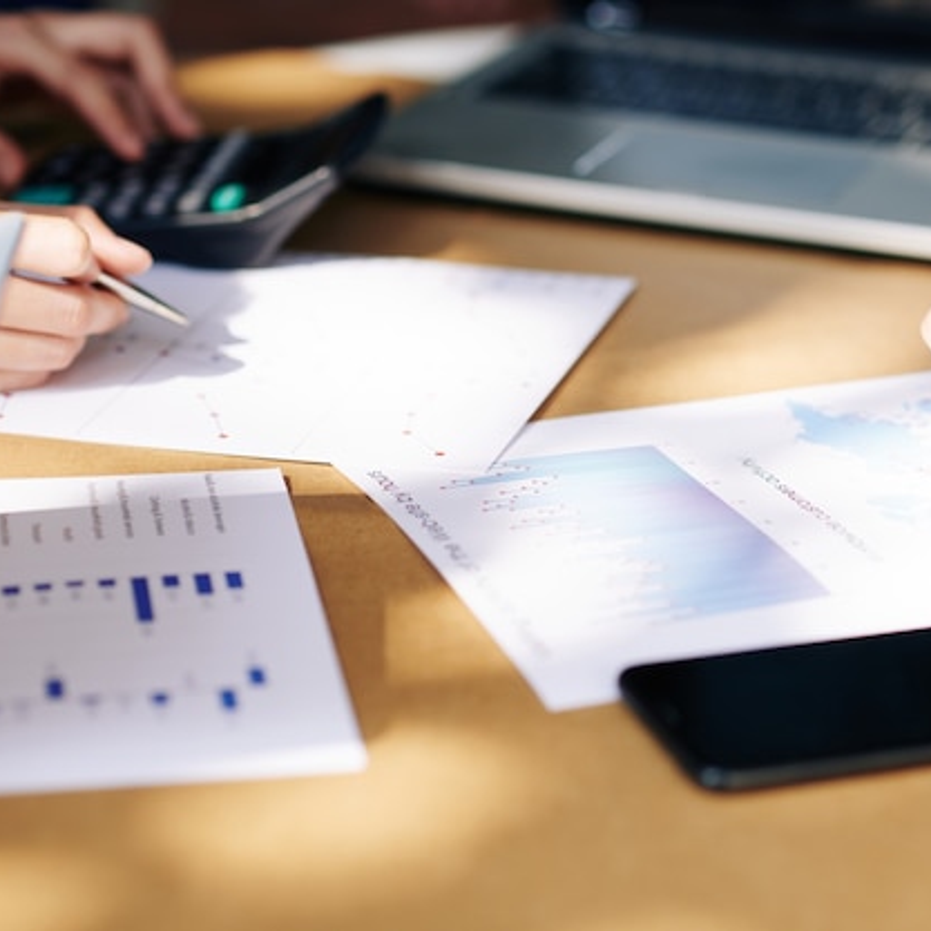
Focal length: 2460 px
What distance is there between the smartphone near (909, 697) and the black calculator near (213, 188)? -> About 37.9 centimetres.
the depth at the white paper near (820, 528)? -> About 69.4 centimetres.
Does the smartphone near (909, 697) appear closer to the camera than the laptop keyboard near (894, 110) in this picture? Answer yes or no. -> Yes.
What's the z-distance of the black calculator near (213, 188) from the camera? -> About 87.7 centimetres.
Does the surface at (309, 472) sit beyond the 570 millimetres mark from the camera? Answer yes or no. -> Yes.
